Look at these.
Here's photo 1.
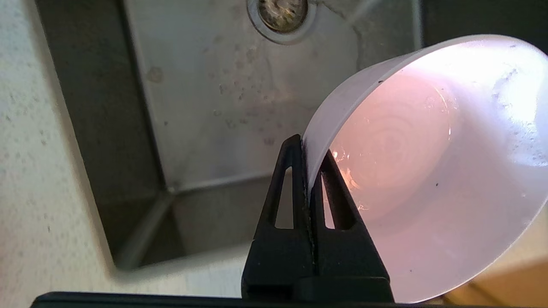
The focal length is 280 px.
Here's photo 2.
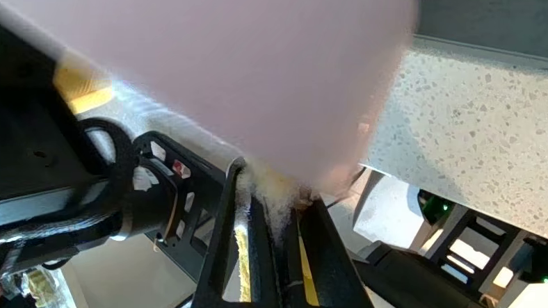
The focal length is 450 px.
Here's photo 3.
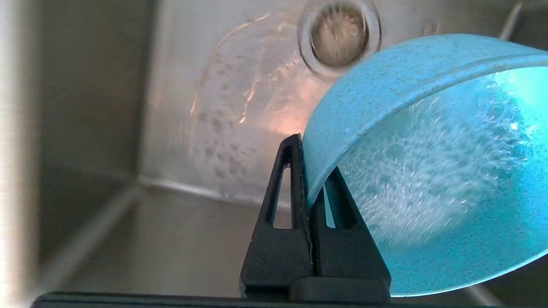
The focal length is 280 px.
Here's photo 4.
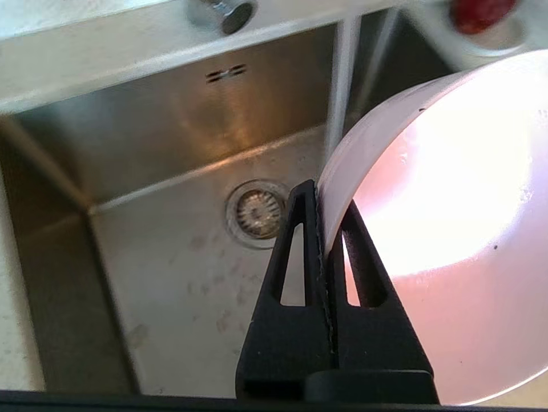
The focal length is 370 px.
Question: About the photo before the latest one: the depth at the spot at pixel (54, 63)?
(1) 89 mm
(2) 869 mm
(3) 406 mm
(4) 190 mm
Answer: (4) 190 mm

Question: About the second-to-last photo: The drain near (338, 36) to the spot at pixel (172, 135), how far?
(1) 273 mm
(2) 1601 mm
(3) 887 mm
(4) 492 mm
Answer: (1) 273 mm

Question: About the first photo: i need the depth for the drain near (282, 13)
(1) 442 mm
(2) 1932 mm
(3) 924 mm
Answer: (1) 442 mm

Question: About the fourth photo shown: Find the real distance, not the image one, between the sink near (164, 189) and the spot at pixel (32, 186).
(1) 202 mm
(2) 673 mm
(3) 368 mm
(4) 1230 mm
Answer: (1) 202 mm

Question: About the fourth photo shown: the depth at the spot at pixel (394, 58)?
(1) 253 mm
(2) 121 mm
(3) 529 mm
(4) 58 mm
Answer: (3) 529 mm

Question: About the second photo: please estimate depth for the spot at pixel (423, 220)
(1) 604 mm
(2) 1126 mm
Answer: (2) 1126 mm

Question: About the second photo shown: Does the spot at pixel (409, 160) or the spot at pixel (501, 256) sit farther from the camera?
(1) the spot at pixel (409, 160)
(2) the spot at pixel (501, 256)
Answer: (2) the spot at pixel (501, 256)

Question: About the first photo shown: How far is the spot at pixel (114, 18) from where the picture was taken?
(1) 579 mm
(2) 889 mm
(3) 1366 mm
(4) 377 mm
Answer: (4) 377 mm

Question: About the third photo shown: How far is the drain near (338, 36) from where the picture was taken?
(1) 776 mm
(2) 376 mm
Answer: (2) 376 mm

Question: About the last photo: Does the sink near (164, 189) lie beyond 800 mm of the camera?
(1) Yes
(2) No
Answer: (2) No

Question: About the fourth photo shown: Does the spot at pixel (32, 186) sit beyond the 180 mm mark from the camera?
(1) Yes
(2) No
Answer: (1) Yes

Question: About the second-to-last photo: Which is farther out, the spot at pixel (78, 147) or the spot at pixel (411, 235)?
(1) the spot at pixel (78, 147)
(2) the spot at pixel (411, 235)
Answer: (1) the spot at pixel (78, 147)

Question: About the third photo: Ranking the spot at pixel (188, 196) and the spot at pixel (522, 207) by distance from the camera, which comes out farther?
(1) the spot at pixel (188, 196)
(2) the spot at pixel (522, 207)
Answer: (1) the spot at pixel (188, 196)

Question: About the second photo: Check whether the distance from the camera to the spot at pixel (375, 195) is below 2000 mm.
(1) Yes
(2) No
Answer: (1) Yes

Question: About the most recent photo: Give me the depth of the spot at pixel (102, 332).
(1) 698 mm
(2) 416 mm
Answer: (2) 416 mm

